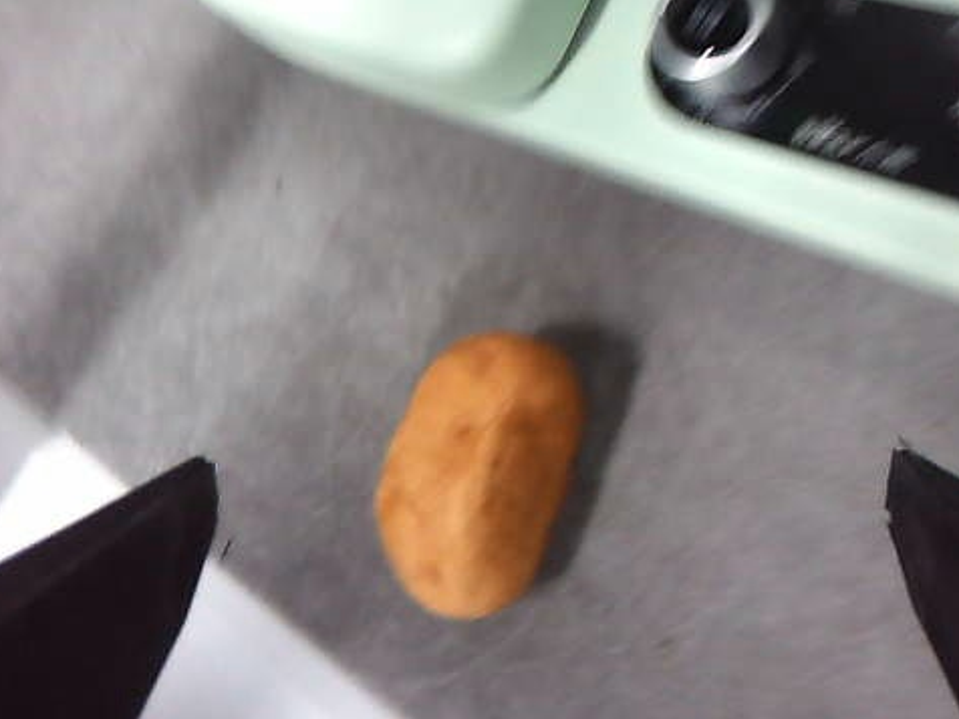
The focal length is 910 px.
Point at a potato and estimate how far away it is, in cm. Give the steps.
Pixel: (482, 450)
Edge pixels: (427, 608), (524, 337)
Size in the image = √((524 - 427)² + (608 - 337)²) = 288 px
Actual size ≈ 8.9 cm
Depth = focal length · actual size / size in the image = 910 · 8.9 / 288 = 28.1 cm
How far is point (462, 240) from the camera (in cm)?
35.4
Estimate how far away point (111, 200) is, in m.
0.464
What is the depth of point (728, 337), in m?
0.294
